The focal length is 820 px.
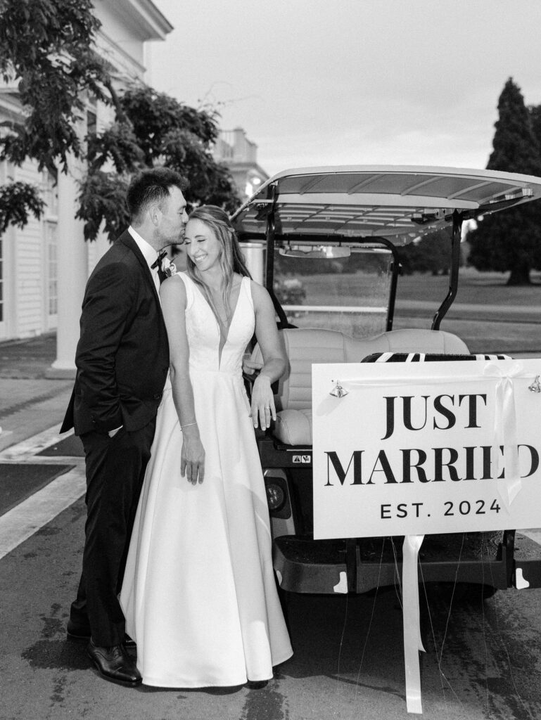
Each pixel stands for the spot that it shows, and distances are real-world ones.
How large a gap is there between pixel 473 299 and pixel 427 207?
42.0m

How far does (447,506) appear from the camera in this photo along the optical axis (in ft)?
10.5

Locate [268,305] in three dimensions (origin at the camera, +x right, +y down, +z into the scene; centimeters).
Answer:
(-1, -24, 355)

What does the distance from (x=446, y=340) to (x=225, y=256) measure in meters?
1.99

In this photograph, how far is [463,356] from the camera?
3402mm

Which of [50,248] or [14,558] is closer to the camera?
[14,558]

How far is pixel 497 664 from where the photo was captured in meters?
3.50

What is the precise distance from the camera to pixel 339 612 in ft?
13.5

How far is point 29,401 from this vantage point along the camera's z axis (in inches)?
421

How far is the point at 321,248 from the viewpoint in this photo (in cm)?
589

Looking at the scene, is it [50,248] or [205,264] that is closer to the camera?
[205,264]

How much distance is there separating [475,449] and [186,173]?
378 inches

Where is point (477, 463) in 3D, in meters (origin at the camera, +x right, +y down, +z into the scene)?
(0.81, 0.40, 3.22)

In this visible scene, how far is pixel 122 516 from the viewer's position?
3408 millimetres

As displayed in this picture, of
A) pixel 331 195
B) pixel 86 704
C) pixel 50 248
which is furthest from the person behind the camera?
pixel 50 248

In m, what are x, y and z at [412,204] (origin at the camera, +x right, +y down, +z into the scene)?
(0.83, -0.90, 4.78)

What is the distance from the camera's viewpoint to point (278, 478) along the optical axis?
12.2 ft

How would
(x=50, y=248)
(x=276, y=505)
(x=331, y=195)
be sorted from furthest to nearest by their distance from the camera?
(x=50, y=248)
(x=331, y=195)
(x=276, y=505)

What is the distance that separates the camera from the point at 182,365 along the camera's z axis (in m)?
3.32

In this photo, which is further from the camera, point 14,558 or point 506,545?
point 14,558

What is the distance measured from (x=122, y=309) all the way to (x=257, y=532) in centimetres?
107

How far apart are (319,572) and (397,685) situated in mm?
603

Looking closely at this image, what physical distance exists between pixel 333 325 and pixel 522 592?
244 cm
